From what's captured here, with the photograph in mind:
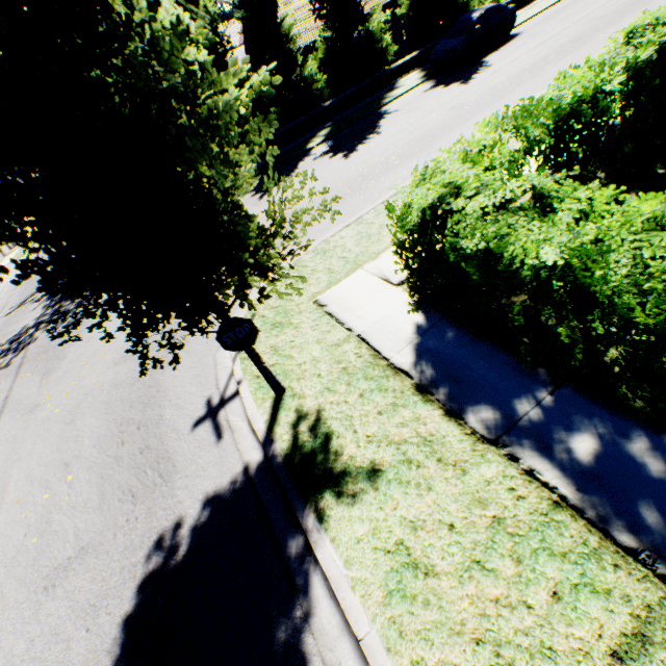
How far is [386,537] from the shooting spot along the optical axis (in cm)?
325

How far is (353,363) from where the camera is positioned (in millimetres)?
5027

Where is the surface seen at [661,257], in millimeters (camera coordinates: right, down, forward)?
(2654, -610, 2691)

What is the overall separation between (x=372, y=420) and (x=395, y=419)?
0.31 m

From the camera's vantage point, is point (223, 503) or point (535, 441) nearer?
point (535, 441)

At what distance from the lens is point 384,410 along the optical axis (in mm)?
4258

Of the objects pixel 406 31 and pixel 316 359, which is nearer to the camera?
pixel 316 359

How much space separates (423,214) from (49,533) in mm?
7114

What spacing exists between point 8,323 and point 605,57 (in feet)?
66.8

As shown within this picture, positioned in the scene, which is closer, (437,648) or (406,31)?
(437,648)

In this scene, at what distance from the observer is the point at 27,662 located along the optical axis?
376cm

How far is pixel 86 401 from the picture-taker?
722 cm

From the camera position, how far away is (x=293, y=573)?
343 centimetres

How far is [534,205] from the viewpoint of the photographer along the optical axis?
3.57 m

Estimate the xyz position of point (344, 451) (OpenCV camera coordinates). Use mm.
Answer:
(146, 1440, 4059)

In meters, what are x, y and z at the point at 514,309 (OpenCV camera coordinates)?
(2.03, -0.26, 3.73)

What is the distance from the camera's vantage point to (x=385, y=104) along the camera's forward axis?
16750mm

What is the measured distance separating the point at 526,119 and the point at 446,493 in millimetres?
5361

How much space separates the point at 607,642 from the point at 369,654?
1713mm

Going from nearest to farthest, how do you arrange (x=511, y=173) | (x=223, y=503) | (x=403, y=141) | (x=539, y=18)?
(x=511, y=173), (x=223, y=503), (x=403, y=141), (x=539, y=18)

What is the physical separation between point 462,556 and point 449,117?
13.5 metres

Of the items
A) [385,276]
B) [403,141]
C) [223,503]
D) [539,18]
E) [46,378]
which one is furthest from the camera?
[539,18]

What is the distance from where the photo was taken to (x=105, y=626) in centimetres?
373
